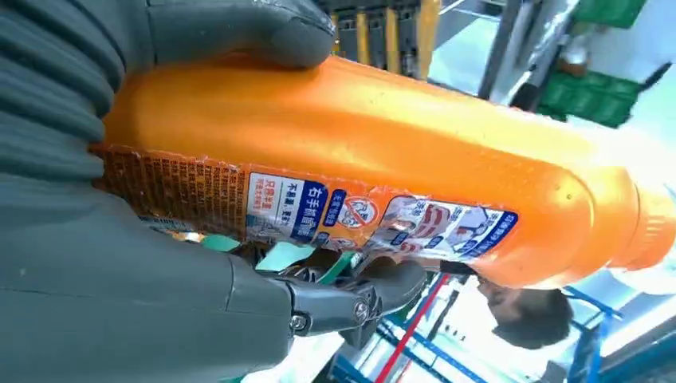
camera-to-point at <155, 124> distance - 96 mm
